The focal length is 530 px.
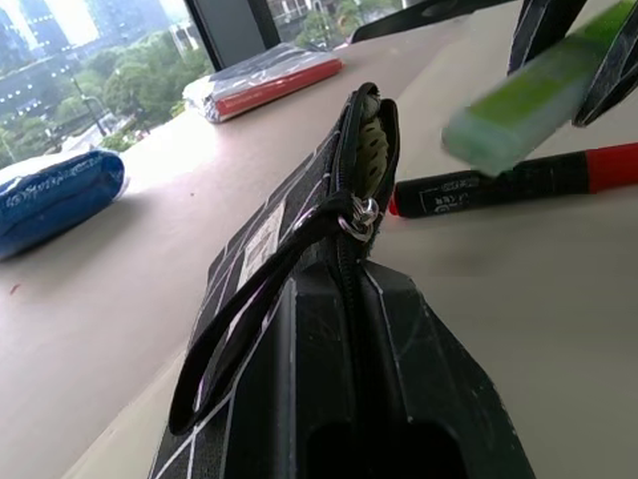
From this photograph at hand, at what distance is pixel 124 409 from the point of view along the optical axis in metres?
0.213

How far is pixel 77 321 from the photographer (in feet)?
0.960

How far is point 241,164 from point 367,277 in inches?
14.09

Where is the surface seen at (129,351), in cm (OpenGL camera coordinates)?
(-9.1, -5.4, -24.8)

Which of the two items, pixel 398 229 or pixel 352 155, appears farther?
pixel 398 229

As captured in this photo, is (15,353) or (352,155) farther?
(15,353)

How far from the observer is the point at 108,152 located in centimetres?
46.5

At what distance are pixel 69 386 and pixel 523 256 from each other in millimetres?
208

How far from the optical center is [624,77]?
193 millimetres

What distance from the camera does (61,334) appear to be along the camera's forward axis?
0.285m

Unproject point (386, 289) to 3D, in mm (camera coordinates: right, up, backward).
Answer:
(10, -7, -78)

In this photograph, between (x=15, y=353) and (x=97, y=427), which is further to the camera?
(x=15, y=353)

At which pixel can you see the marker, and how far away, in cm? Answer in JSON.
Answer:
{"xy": [534, 180], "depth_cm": 23.8}

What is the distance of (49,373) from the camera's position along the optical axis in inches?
10.04

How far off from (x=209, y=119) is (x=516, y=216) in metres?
0.424

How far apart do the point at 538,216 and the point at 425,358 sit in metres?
0.184

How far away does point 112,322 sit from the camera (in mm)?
278

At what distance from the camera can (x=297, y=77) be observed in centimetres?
57.5
